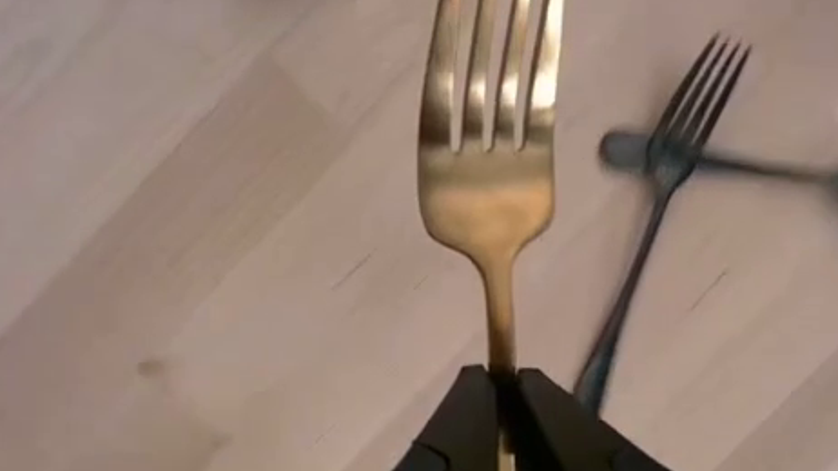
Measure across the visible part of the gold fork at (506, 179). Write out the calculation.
Real size ≈ 2.3 cm
Opposite edges: (420, 175), (553, 182)
Apparent size = sqrt((553 - 420)^2 + (182 - 175)^2) = 133 px
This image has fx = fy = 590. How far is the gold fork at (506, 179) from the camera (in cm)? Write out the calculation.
Distance from the camera = focal length * real size / apparent size = 590 * 2.3 / 133 = 10.2 cm
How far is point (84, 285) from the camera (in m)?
0.232
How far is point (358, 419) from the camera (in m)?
0.260
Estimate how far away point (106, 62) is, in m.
0.219
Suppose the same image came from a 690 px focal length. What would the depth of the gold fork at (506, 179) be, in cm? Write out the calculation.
Distance from the camera = focal length * real size / apparent size = 690 * 2.3 / 133 = 11.9 cm
